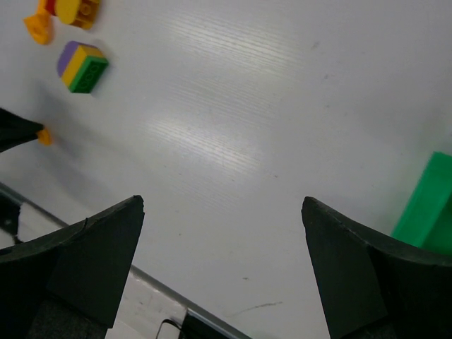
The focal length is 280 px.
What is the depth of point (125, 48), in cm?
38.4
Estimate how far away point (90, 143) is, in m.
0.451
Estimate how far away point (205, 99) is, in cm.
35.4
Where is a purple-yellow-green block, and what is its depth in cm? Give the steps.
Location: (82, 63)
Endpoints: (67, 86), (92, 46)
Span in the image = √((92 - 67)² + (86 - 46)²) = 47 px
Actual span ≈ 6.9 cm
Distance = focal length × actual span / span in the image = 280 × 6.9 / 47 = 41.1 cm
